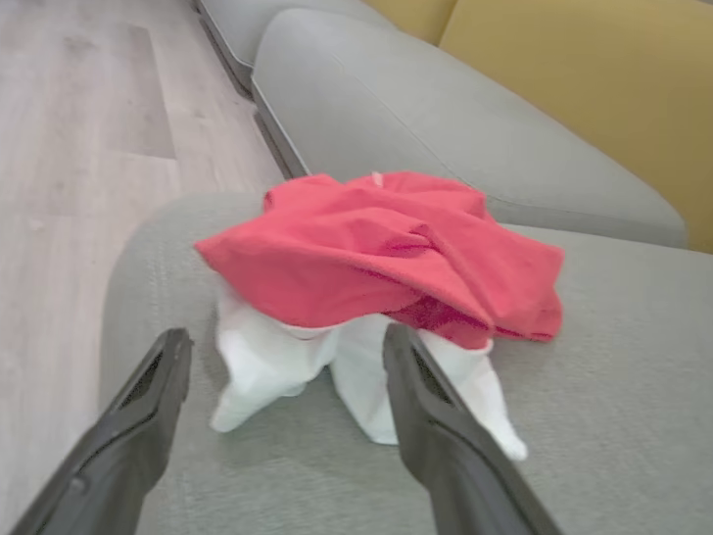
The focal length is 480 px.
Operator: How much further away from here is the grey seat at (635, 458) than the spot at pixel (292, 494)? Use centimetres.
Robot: About 9.2 centimeters.
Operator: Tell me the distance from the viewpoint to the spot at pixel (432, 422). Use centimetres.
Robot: It's roughly 8.9 centimeters from the lens.
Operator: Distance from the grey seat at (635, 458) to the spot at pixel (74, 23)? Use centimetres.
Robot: Straight line: 220.8 centimeters.
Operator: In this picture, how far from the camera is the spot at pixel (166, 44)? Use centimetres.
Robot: It's 190.8 centimeters away.
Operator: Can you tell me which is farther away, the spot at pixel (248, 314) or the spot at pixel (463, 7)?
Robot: The spot at pixel (463, 7) is more distant.
